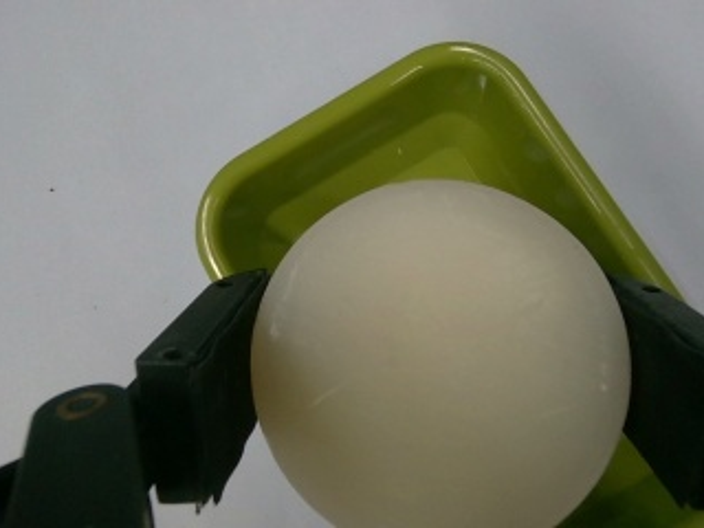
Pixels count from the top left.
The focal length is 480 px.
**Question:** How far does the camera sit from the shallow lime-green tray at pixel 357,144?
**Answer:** 13.4 centimetres.

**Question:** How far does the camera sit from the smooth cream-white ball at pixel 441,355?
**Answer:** 7.3 centimetres.

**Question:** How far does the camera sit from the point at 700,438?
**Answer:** 6.3 centimetres.

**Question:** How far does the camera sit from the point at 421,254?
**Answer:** 7.5 centimetres.

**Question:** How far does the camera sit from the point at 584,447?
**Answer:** 7.3 centimetres.

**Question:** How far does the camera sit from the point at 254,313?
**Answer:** 8.7 centimetres.

